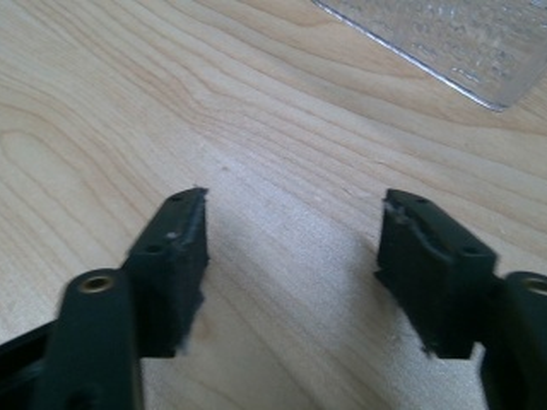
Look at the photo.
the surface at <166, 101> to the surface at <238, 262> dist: 3 inches
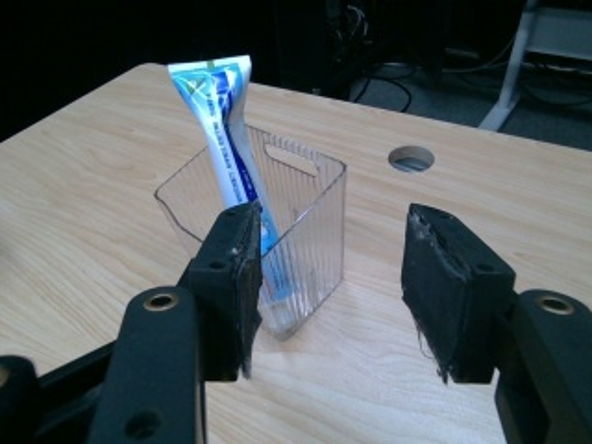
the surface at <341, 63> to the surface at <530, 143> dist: 58 inches
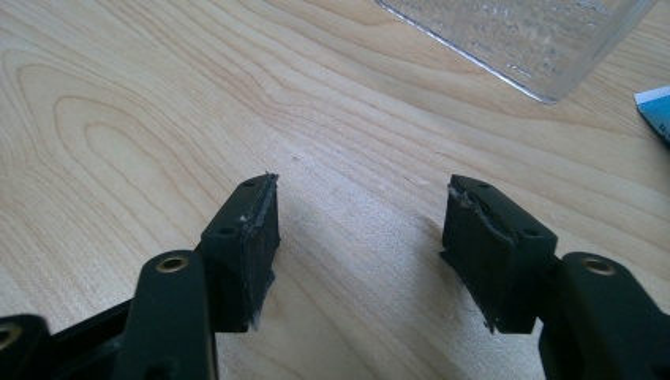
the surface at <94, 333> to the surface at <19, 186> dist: 4 inches
